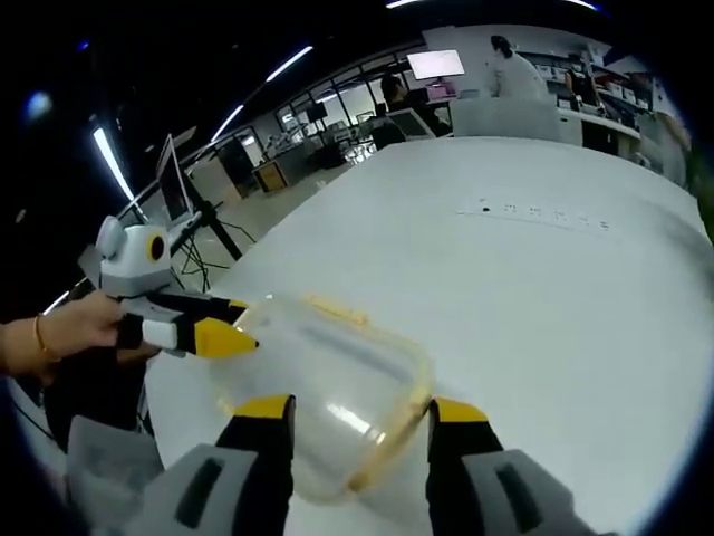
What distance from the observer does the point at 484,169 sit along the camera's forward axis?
0.433 meters

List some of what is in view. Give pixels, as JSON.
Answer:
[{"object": "container", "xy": [335, 392]}]

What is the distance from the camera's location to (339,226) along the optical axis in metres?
0.440

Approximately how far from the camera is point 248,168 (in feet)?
15.989

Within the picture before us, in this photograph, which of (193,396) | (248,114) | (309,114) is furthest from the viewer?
(248,114)

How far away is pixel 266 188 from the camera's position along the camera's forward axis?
4572 mm

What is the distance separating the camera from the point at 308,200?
65.0 centimetres

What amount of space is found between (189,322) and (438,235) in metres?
0.310

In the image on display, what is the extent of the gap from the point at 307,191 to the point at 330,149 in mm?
1403

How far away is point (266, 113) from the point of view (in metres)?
4.426

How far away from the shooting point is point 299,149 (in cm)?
413.9

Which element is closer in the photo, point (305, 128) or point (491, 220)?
point (491, 220)

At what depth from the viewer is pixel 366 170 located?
0.686 m

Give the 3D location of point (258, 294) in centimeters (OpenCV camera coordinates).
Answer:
(-17.0, 1.5, 37.3)

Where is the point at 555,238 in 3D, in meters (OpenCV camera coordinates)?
(0.256, -0.062, 0.224)

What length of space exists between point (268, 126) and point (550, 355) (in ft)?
21.408

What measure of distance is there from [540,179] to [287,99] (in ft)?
20.141

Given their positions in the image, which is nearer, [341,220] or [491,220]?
[491,220]
